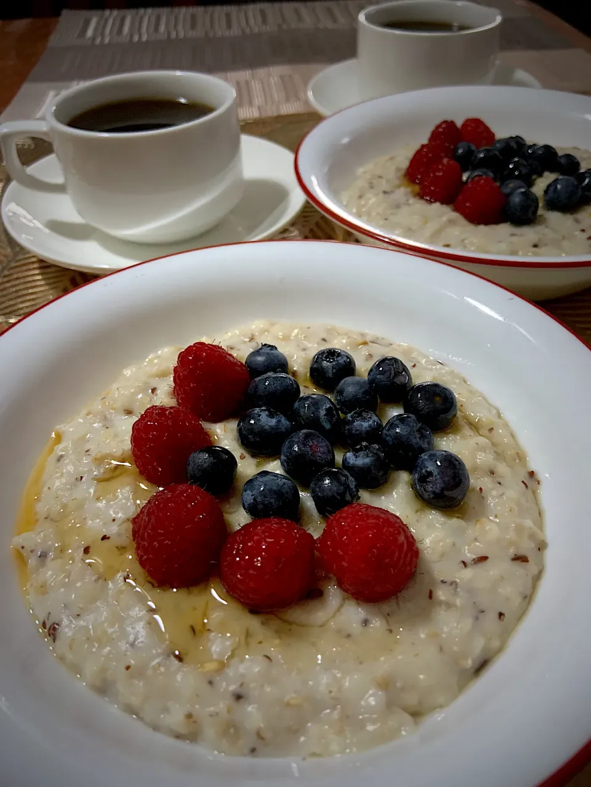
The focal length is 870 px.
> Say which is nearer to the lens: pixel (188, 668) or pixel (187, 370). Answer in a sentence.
It looks like pixel (188, 668) is nearer.
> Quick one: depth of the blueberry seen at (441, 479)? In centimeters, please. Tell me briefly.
Roughly 21.4 cm.
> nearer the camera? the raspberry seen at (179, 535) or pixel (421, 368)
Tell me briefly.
Looks like the raspberry seen at (179, 535).
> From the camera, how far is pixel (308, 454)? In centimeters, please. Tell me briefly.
22.0 cm, roughly.
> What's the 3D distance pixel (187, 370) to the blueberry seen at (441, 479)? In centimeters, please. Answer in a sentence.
It comes to 7.6 cm.
